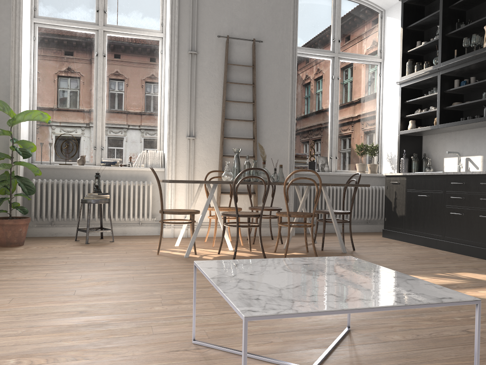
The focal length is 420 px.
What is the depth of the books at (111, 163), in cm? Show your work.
Edges: (100, 162), (119, 162)
Real span ~ 26.0 cm
Span in pixels = 119 - 100 = 19 px
Distance = focal length * real span / span in pixels = 420 * 26.0 / 19 = 574.7 cm
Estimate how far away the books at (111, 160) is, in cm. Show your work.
Edges: (101, 160), (119, 160)
Real span ~ 25.4 cm
Span in pixels = 119 - 101 = 18 px
Distance = focal length * real span / span in pixels = 420 * 25.4 / 18 = 592.7 cm
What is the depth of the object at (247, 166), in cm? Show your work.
Edges: (246, 155), (247, 176)
Real span ~ 23.4 cm
Span in pixels = sqrt((247 - 246)**2 + (176 - 155)**2) = 21 px
Distance = focal length * real span / span in pixels = 420 * 23.4 / 21 = 468.0 cm
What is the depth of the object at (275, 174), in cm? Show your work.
Edges: (272, 158), (272, 181)
Real span ~ 27.6 cm
Span in pixels = 181 - 158 = 23 px
Distance = focal length * real span / span in pixels = 420 * 27.6 / 23 = 504.0 cm
